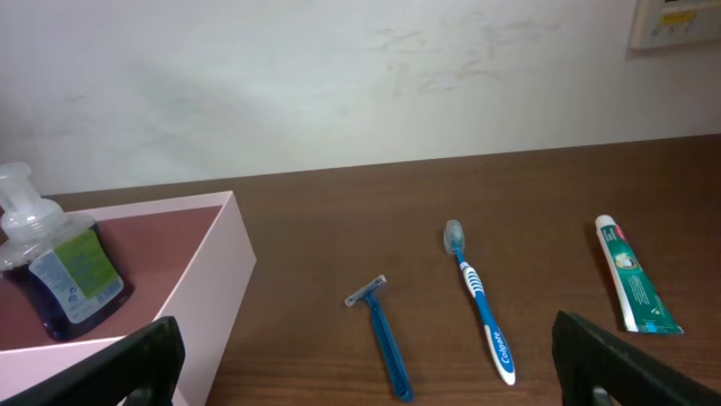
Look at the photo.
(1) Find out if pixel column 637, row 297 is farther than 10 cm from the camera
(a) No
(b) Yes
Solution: b
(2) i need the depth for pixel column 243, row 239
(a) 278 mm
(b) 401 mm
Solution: b
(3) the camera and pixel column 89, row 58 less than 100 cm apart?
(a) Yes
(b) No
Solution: a
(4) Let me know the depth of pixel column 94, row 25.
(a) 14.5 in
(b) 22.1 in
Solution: b
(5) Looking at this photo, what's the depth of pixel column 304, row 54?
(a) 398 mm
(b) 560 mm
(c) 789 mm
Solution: b
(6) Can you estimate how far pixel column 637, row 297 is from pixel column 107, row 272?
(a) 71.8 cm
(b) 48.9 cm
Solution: b
